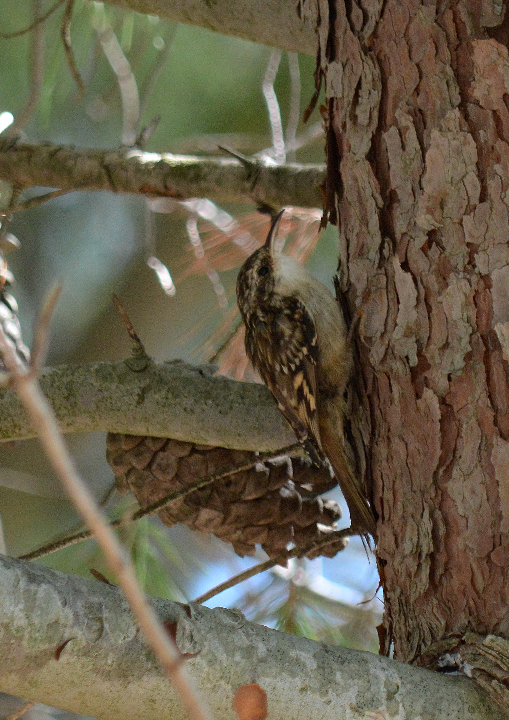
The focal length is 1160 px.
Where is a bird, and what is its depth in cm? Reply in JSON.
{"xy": [302, 358], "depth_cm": 45.4}
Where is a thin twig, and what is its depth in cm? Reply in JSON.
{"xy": [154, 506], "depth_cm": 39.9}
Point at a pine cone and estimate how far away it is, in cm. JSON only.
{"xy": [229, 497], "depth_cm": 43.7}
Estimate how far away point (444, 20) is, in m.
0.374
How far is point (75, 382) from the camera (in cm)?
41.4
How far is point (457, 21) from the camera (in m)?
0.372
